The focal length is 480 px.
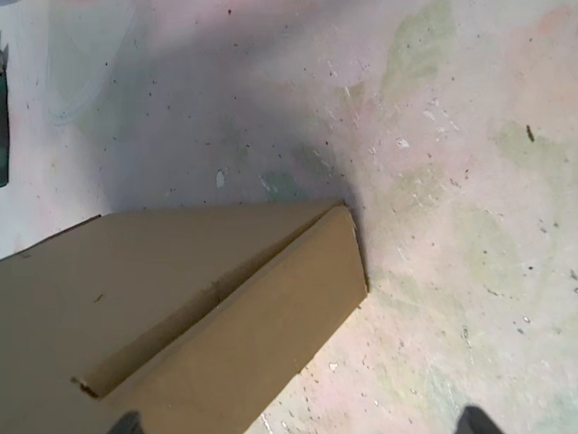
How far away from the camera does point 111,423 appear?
0.143 metres

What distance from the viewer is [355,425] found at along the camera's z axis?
0.297 m

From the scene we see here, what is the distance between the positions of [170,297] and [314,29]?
15.3 centimetres

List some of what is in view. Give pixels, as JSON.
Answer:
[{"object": "box", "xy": [83, 341]}]

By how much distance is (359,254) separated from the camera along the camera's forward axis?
25.9 centimetres

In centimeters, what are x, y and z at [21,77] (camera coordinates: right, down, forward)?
(-31.8, -15.7, 55.9)

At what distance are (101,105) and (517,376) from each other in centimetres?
38.5

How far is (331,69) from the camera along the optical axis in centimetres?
25.5

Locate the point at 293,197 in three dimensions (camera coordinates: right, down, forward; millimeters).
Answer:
(4, -12, 294)

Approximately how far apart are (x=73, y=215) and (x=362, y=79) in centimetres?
39.4

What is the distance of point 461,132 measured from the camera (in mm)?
215

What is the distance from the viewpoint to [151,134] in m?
0.390

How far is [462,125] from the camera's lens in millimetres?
213

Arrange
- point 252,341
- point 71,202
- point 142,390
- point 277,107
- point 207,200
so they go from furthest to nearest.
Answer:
point 71,202 → point 207,200 → point 277,107 → point 252,341 → point 142,390

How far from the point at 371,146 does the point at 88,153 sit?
1.090 feet

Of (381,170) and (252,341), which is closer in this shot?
(252,341)

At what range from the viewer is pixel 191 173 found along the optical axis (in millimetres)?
361

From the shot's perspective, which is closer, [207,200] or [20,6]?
[207,200]
